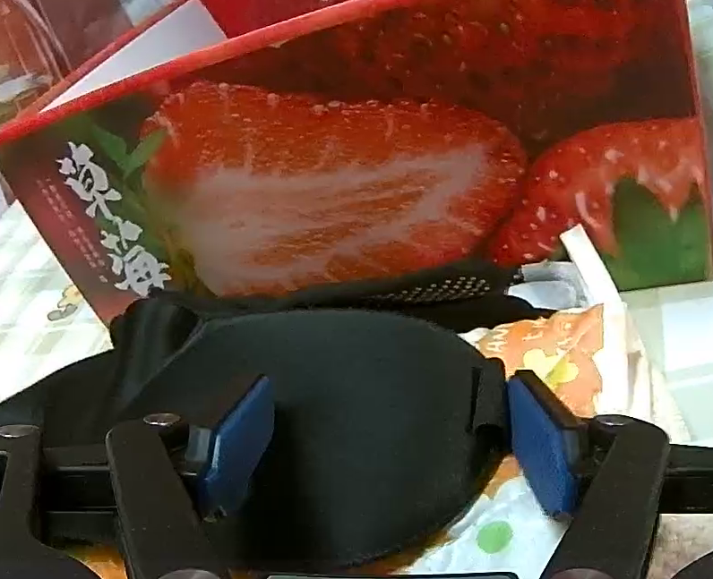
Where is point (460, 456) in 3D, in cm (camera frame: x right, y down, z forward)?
(2.1, 3.5, 13.4)

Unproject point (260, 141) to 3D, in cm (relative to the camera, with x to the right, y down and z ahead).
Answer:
(-3.5, -5.3, 23.7)

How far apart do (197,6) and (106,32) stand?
1.302ft

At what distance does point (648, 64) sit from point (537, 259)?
0.278 ft

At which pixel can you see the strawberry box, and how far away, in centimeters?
(373, 162), 22.9 centimeters

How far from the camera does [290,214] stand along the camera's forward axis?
25.6cm

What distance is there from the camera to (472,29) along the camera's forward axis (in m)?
0.186

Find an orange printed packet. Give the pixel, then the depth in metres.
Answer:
(553, 350), 0.178 metres

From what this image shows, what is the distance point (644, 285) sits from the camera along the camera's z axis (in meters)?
0.231

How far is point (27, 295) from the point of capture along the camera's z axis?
45.1 cm

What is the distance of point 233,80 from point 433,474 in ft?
0.506

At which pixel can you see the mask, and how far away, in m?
(365, 414), 0.145 m

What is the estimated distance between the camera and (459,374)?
15.0 cm

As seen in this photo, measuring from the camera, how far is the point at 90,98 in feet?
0.817

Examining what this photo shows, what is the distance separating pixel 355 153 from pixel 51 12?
0.663 metres

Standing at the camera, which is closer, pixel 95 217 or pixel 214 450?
pixel 214 450

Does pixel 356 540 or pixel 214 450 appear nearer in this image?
pixel 214 450

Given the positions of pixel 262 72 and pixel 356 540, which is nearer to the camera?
pixel 356 540

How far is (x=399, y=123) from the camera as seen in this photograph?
21.6 centimetres

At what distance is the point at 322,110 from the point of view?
0.723 feet
